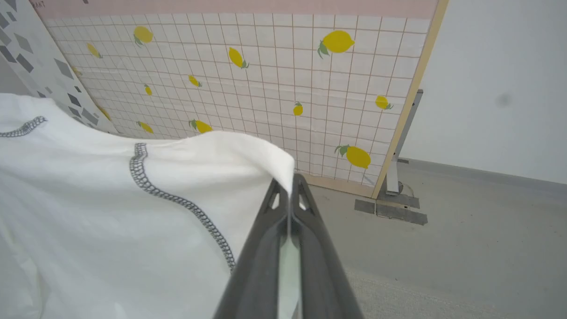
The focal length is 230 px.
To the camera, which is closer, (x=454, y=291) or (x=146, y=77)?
(x=454, y=291)

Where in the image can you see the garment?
[98, 224]

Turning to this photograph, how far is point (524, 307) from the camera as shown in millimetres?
585

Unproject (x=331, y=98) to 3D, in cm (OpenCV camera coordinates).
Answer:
(13.4, -17.0, 63.9)

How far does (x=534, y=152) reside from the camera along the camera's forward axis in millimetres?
729

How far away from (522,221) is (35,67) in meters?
2.09

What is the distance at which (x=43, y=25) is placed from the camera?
2.568 ft

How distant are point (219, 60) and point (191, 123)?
1.116 feet

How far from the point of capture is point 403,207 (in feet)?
2.75

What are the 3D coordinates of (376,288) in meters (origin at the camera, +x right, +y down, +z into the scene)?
(0.146, 0.204, 0.360)

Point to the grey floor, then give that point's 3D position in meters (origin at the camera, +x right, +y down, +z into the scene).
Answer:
[472, 234], at (0.628, 0.249, 0.753)

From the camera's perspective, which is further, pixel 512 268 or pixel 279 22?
pixel 512 268

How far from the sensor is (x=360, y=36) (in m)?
0.51

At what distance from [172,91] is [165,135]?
0.951ft

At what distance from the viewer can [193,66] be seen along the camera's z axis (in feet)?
2.34

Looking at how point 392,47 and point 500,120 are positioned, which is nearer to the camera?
point 392,47

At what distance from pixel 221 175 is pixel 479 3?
75.0 cm

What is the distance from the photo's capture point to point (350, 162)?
0.78m

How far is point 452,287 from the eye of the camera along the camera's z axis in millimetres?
647
